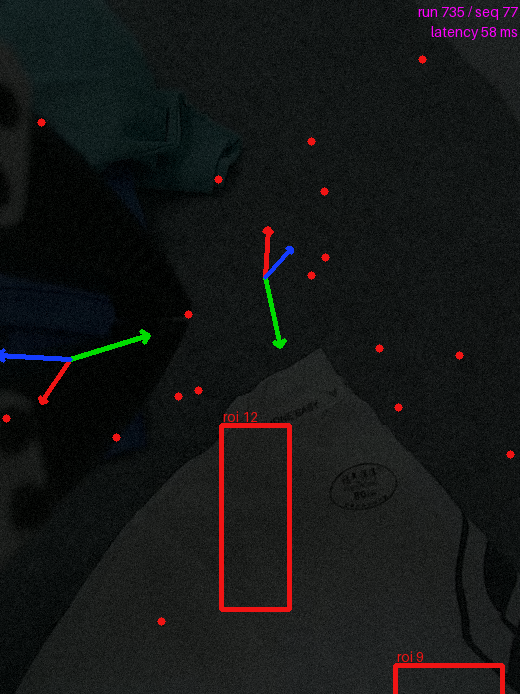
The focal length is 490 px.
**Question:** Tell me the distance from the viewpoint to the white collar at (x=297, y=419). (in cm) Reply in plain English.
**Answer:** That's 23.1cm.

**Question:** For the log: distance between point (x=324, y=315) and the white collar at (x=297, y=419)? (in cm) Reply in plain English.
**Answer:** approx 8.0cm

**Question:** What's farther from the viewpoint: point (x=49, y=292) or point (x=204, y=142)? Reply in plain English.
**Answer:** Point (x=204, y=142), it's more distant.

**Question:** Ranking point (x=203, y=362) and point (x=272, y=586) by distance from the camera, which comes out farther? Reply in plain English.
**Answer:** Point (x=203, y=362), I'd say.

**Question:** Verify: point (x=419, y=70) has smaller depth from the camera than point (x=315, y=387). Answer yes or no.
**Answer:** No

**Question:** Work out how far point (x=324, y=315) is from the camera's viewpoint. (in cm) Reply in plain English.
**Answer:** 28.8cm or so.

